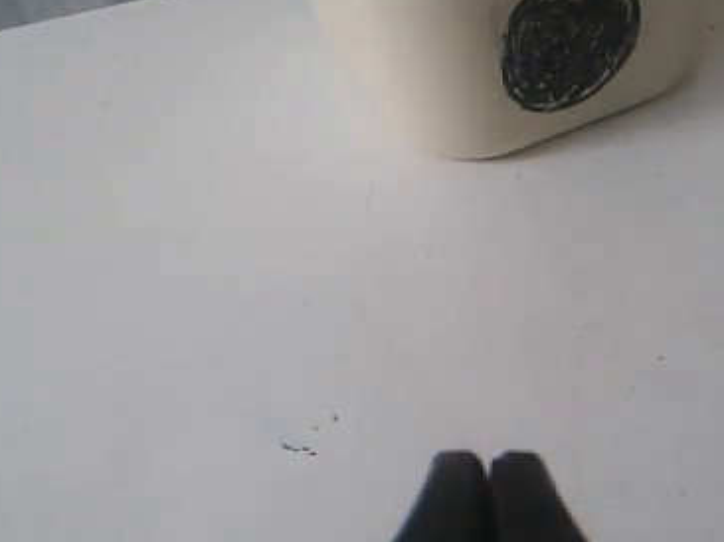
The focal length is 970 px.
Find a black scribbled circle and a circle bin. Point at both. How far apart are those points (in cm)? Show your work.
Black scribbled circle: at (570, 34), depth ≈ 43.0 cm
Circle bin: at (491, 44), depth ≈ 41.8 cm
Difference in the image plane ≈ 3.6 cm
Depth difference = 43.0 − 41.8 = 1.2 cm
Total distance = √(difference in the image plane² + depth difference²) = √(3.6² + 1.2²) = 3.8 cm
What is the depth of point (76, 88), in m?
0.613
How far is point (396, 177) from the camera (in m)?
0.474
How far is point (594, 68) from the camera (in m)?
0.448
